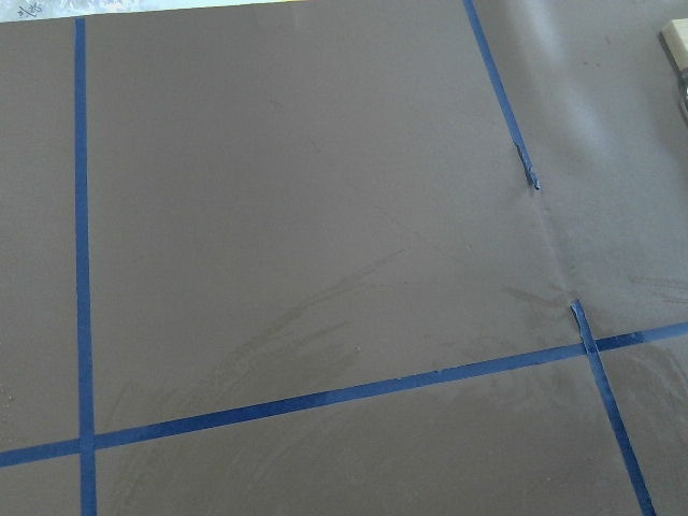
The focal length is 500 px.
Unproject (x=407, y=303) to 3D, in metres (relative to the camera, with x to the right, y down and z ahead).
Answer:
(0.053, 0.036, 0.418)

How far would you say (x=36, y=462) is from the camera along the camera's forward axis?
1.151ft

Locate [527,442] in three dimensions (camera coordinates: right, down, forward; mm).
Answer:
(142, 141, 389)

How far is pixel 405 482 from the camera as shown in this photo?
1.215ft

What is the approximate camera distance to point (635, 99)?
51.8 cm

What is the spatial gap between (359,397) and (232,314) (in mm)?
120

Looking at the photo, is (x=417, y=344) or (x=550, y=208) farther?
(x=550, y=208)

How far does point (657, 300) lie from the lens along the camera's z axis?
0.44 metres

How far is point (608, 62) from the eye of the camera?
532 millimetres

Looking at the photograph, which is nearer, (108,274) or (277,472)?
(277,472)

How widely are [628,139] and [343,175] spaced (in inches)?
11.49

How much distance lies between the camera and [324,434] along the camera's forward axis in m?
0.38

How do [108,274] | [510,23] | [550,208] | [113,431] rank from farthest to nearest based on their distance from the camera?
1. [510,23]
2. [550,208]
3. [108,274]
4. [113,431]

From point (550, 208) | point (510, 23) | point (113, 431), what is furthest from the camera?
point (510, 23)

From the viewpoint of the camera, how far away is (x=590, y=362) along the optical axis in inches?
16.38

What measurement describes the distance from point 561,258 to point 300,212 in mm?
236

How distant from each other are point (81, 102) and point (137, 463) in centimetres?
31.8

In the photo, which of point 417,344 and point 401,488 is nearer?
point 401,488

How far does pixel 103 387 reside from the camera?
14.66 inches

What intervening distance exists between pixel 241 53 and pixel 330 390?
1.093ft

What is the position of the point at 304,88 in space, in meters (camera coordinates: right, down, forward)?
(-0.038, -0.166, 0.482)

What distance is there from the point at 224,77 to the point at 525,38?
31.8cm

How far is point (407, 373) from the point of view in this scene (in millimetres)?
398
